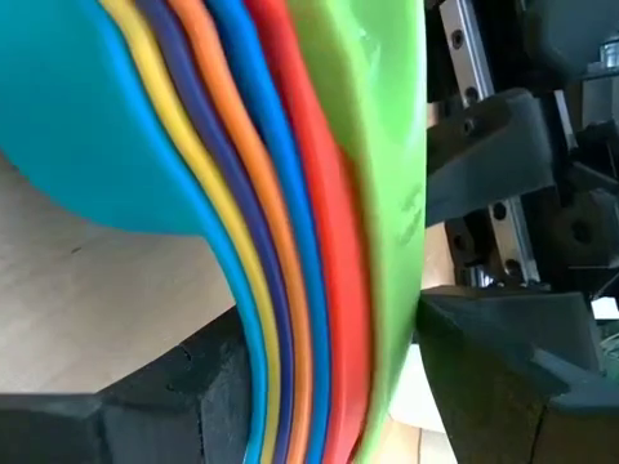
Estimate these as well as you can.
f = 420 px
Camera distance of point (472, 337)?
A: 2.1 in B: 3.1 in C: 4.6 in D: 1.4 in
B: 3.1 in
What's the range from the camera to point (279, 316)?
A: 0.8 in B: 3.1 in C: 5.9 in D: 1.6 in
B: 3.1 in
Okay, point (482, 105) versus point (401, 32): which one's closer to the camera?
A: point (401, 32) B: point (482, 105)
A: point (401, 32)
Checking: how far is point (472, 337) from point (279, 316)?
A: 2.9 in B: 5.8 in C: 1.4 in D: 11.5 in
C: 1.4 in
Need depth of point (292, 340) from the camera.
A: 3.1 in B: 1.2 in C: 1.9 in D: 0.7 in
A: 3.1 in
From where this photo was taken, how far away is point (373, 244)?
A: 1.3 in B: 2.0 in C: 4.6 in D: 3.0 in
D: 3.0 in
